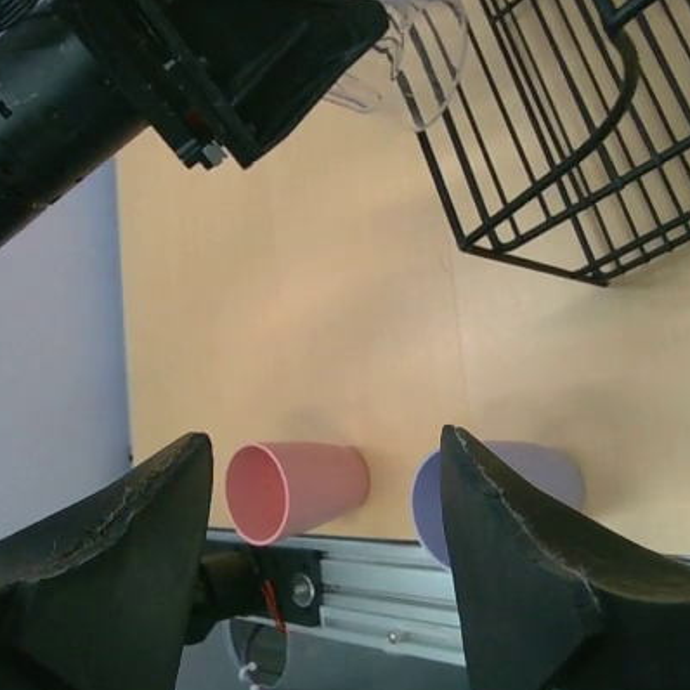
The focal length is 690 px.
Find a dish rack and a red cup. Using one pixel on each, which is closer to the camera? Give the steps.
Dish rack: at (654, 85), depth ≈ 42.2 cm
Red cup: at (304, 475), depth ≈ 51.5 cm
Compare the depths: 42.2 < 51.5
Closer to the camera: dish rack
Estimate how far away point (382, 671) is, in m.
0.57
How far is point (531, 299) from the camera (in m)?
0.48
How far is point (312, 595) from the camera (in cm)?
61.9
